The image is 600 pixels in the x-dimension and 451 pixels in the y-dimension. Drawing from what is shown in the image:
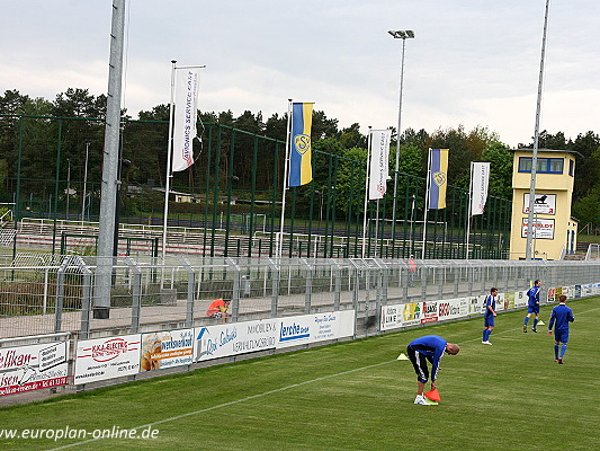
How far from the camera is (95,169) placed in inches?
3041

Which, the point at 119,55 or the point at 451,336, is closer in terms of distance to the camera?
the point at 119,55

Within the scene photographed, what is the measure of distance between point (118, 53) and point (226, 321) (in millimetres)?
6565

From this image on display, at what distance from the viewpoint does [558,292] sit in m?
55.0

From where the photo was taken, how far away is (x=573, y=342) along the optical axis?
3014 cm

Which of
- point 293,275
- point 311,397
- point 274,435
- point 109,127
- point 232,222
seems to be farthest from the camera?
point 232,222

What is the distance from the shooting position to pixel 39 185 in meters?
69.9

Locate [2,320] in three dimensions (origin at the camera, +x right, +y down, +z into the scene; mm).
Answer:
(-4887, 1564, 14599)

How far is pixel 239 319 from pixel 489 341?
10878mm

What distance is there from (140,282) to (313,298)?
8392 mm

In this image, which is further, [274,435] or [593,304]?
[593,304]

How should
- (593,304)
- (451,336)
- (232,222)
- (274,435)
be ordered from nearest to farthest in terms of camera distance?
(274,435) → (451,336) → (593,304) → (232,222)

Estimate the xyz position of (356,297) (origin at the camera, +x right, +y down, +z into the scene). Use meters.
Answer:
(1.74, 2.21, 27.51)

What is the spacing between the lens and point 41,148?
71.5 meters

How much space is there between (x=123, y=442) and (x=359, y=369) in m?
9.70

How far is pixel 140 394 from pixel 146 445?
4.38 metres

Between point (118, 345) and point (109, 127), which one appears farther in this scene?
point (109, 127)

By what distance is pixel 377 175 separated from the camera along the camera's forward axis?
148ft

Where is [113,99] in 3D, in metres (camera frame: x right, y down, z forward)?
(-4.19, -2.82, 19.94)

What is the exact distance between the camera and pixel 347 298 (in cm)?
2695

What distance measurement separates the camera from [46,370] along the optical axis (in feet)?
49.1

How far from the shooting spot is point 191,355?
62.2 ft

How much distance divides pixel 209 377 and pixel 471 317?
23010 mm
